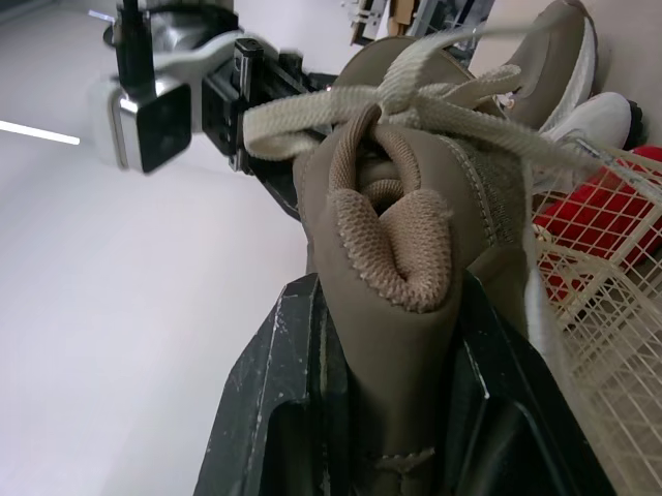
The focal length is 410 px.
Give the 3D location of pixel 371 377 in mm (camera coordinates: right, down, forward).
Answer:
(6, 19, 60)

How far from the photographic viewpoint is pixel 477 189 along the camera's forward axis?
0.282 feet

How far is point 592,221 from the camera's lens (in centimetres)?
30.6

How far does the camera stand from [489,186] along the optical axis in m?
0.089

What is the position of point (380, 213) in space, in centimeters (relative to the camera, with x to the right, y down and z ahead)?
(0.9, -0.6, 7.8)

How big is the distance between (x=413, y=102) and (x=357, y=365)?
0.062m

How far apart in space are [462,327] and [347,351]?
0.062 ft

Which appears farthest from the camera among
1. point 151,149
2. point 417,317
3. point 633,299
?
point 633,299

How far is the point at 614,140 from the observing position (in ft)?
1.073

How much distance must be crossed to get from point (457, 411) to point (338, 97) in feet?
0.261

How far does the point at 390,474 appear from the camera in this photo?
0.067 m

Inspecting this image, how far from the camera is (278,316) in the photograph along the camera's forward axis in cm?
6.8

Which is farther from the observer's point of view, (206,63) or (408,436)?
(206,63)

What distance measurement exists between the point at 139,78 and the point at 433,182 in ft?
0.425

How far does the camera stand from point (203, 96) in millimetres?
182

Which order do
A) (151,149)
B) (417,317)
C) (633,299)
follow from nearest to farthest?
(417,317) < (151,149) < (633,299)

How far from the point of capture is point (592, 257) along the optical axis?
30.3cm

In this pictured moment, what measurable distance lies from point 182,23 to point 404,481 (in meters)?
0.213

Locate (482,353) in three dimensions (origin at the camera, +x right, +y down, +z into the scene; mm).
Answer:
(22, 16, 60)

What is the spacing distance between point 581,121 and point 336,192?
361 millimetres

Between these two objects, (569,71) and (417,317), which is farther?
(569,71)

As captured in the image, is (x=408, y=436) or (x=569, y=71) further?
(x=569, y=71)

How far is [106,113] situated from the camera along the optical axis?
0.508ft
